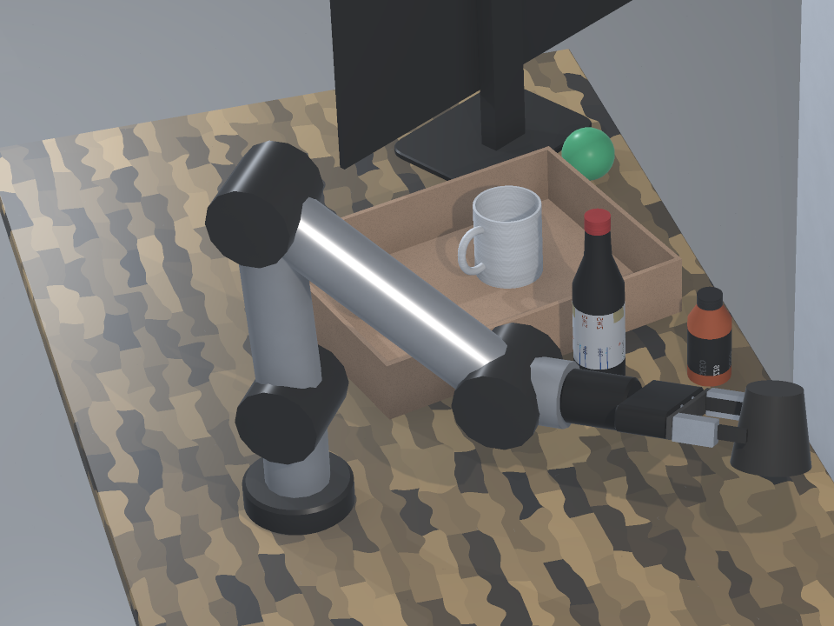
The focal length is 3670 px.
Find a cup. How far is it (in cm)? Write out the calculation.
Location: (773, 430)
Opposite edges: (770, 380), (770, 476)
Span in the image = 476 − 380 = 96 px
Real span ≈ 10.2 cm
Distance = focal length × real span / span in the image = 3670 × 10.2 / 96 = 389.9 cm
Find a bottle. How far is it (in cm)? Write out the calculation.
Location: (709, 339)
Opposite edges: (687, 336), (731, 336)
Span in the image = 731 − 687 = 44 px
Real span ≈ 5.0 cm
Distance = focal length × real span / span in the image = 3670 × 5.0 / 44 = 417.0 cm
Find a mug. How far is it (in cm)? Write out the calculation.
Location: (505, 237)
Opposite edges: (500, 186), (500, 287)
Span in the image = 287 − 186 = 101 px
Real span ≈ 12.3 cm
Distance = focal length × real span / span in the image = 3670 × 12.3 / 101 = 446.9 cm
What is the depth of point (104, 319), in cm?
440.1
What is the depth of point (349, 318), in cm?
437.7
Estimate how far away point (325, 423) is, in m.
3.981
